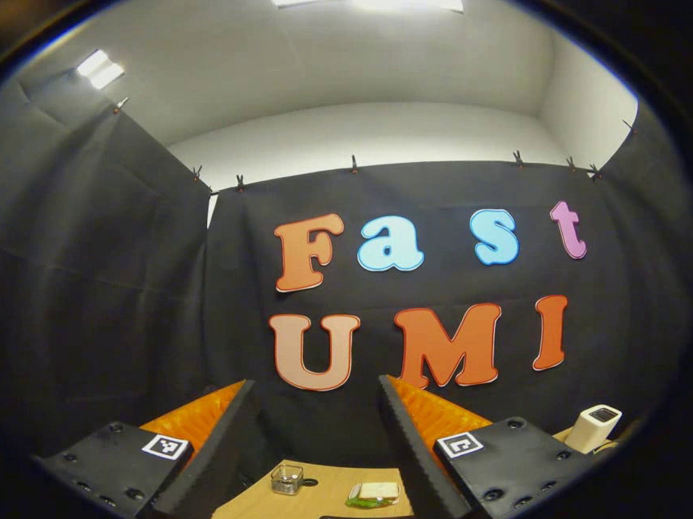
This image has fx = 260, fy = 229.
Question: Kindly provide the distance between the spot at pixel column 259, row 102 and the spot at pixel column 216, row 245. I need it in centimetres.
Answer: Around 206.2 cm.

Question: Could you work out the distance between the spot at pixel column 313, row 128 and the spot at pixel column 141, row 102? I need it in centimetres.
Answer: Around 183.7 cm.

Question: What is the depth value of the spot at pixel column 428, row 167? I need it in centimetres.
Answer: Around 83.8 cm.

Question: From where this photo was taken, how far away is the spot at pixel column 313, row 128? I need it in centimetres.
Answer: Around 200.5 cm.

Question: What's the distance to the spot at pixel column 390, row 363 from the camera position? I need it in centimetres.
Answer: Around 65.8 cm.

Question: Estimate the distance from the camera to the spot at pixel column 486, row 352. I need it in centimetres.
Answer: Around 60.7 cm.

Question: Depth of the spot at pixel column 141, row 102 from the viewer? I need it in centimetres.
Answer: Around 141.9 cm.

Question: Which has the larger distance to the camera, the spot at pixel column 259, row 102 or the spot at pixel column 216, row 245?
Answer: The spot at pixel column 259, row 102.

